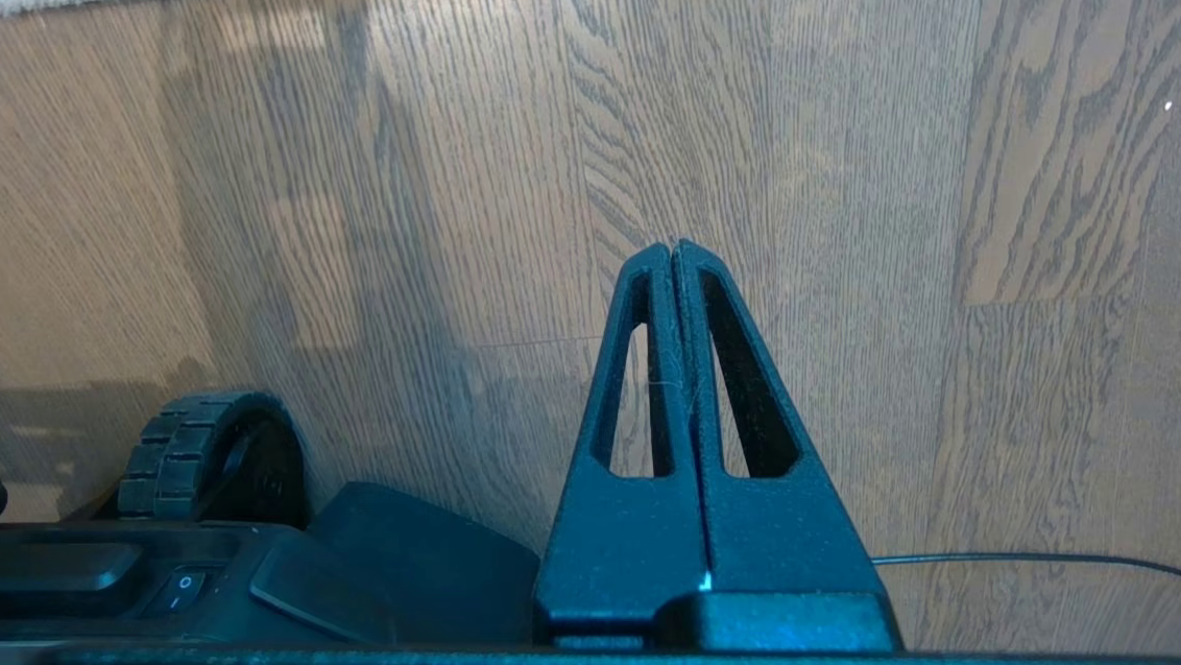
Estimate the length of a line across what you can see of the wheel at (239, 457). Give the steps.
Actual size: about 12.6 cm
Edges: (133, 451), (302, 461)
Size in pixels = sqrt((302 - 133)^2 + (461 - 451)^2) = 169 px
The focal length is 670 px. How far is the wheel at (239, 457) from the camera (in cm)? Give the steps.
Depth = focal length * actual size / size in pixels = 670 * 12.6 / 169 = 50.0 cm
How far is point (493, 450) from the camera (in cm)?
55.6
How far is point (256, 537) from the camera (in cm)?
37.1
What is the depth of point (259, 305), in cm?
51.1
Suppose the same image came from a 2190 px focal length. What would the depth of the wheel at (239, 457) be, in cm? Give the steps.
Depth = focal length * actual size / size in pixels = 2190 * 12.6 / 169 = 163.3 cm
